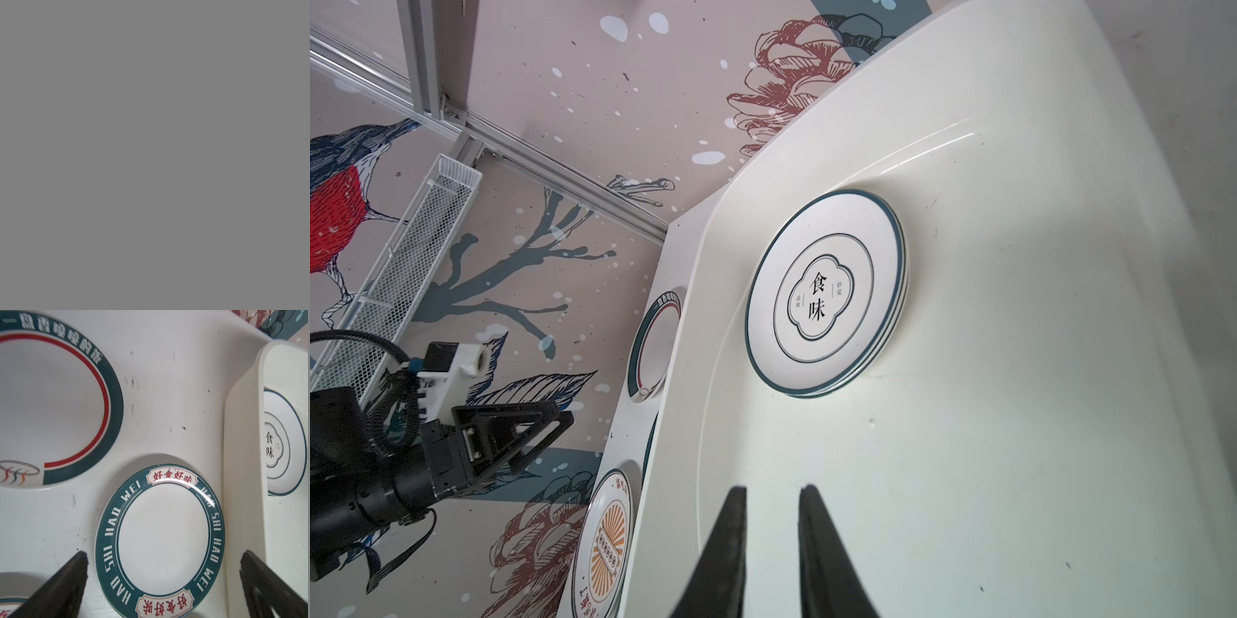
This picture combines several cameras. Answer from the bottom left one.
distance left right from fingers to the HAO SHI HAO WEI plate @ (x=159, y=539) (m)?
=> left: 0.002
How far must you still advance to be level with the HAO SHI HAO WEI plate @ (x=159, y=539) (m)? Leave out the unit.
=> 0.105
